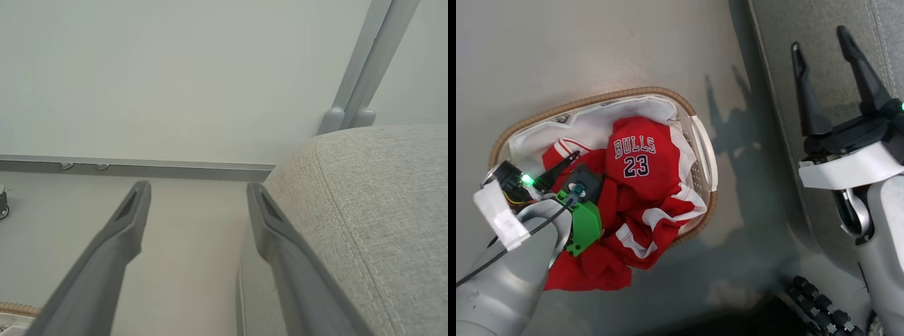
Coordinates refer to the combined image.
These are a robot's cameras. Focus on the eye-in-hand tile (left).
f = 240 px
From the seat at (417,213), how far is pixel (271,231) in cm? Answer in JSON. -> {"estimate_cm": 13.9}
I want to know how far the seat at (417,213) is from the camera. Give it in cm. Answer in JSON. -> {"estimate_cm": 17.0}
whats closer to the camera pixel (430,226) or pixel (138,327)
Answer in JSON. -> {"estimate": "pixel (430,226)"}
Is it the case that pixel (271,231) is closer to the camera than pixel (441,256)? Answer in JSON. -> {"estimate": true}
